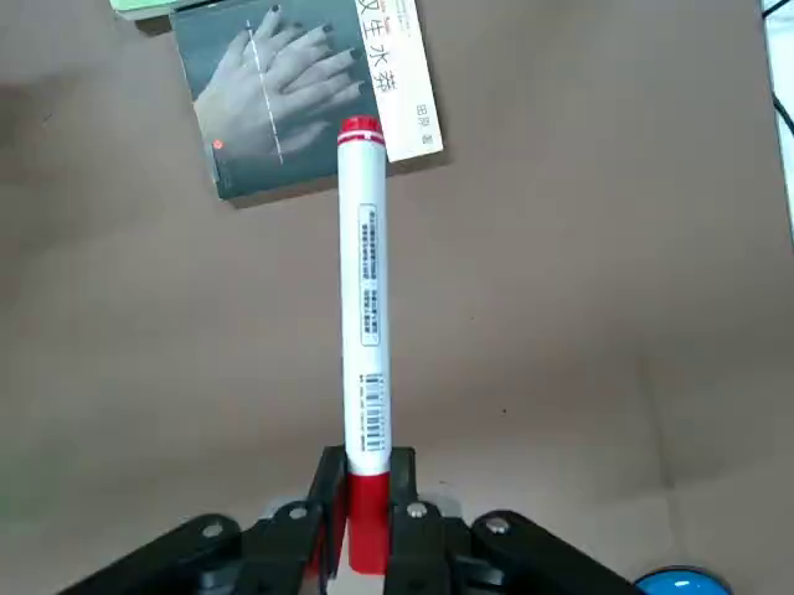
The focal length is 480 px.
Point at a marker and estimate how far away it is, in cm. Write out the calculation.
Position in the image: (362, 149)
Opposite edges: (360, 115), (370, 573)
Size in the image = √((370 − 360)² + (573 − 115)²) = 458 px
True size ≈ 14.3 cm
Distance from the camera = focal length × true size / size in the image = 480 × 14.3 / 458 = 15.0 cm
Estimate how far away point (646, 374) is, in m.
0.475
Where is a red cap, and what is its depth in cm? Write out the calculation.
Position in the image: (367, 511)
Opposite edges: (368, 476), (368, 573)
Size in the image = 573 − 476 = 97 px
True size ≈ 3.0 cm
Distance from the camera = focal length × true size / size in the image = 480 × 3.0 / 97 = 14.8 cm
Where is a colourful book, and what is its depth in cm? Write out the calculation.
Position in the image: (277, 73)
Opposite edges: (193, 107), (424, 55)
Size in the image = √((424 − 193)² + (107 − 55)²) = 237 px
True size ≈ 21.0 cm
Distance from the camera = focal length × true size / size in the image = 480 × 21.0 / 237 = 42.5 cm
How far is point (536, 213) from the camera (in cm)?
44.8
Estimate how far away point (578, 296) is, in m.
0.462
